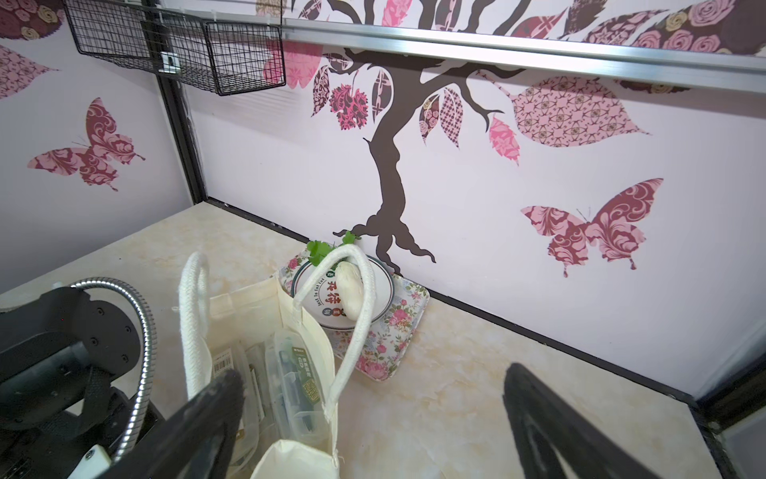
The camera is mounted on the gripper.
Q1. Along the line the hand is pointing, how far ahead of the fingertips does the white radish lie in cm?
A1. ~37.6 cm

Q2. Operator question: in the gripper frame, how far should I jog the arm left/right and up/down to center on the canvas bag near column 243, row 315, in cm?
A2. 18.0 cm left, then 17.2 cm down

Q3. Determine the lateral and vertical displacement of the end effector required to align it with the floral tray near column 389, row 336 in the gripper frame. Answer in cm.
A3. 2.5 cm right, then 28.0 cm down

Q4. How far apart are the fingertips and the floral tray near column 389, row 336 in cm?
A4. ~39.9 cm

